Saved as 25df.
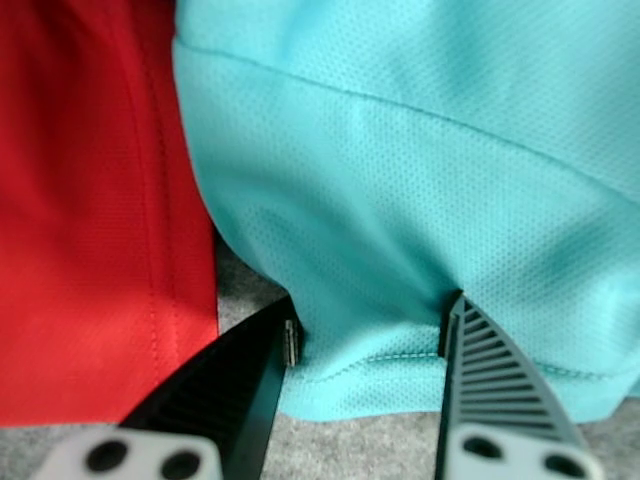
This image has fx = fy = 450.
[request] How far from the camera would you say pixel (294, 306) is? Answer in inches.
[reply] Approximately 4.8 inches.
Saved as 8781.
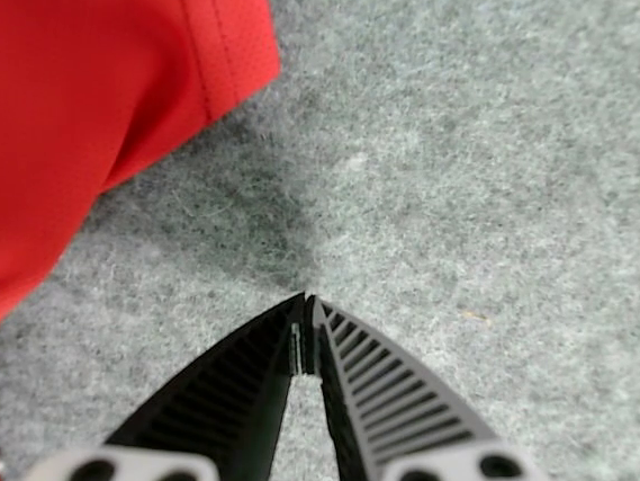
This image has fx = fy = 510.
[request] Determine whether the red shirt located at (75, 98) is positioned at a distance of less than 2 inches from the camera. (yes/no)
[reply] no
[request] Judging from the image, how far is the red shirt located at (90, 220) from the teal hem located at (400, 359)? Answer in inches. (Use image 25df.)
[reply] That's roughly 3.5 inches.
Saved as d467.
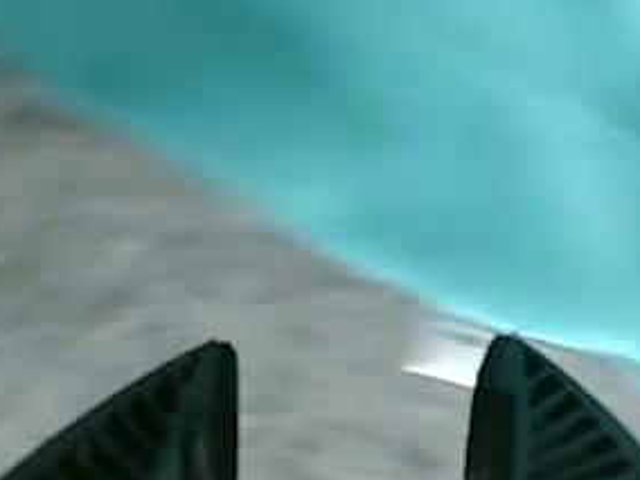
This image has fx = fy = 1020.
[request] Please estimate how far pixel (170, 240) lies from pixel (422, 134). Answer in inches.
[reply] Approximately 2.0 inches.
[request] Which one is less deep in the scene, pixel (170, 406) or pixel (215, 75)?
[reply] Pixel (170, 406) is closer.
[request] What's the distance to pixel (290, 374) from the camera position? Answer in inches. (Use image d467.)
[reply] The camera is 7.7 inches from pixel (290, 374).
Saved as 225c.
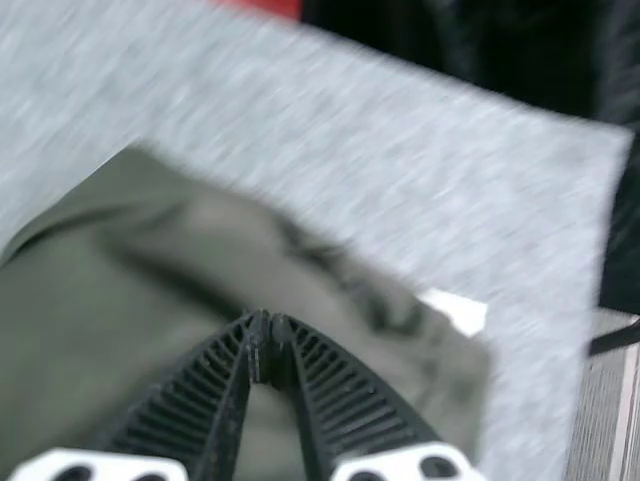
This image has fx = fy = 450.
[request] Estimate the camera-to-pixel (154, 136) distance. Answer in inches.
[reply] About 9.2 inches from the camera.
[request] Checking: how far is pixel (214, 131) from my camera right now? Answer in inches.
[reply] Close to 9.3 inches.
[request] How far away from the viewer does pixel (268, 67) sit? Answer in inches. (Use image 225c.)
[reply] 9.8 inches from the camera.
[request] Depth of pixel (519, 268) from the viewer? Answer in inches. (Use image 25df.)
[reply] About 4.8 inches.
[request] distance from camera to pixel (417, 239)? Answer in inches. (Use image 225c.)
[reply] Roughly 9.0 inches.
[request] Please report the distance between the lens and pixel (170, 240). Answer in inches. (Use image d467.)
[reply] The camera is 7.5 inches from pixel (170, 240).
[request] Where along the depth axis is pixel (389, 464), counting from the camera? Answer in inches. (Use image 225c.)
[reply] Looks like 3.0 inches.
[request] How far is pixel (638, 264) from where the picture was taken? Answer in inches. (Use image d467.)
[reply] It's 7.5 inches away.
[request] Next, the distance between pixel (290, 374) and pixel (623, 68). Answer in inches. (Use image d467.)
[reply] Best guess: 3.3 inches.
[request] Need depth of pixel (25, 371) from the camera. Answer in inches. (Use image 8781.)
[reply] Pixel (25, 371) sits about 5.2 inches away.
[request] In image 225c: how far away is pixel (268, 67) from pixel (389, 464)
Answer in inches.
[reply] Roughly 8.6 inches in a straight line.
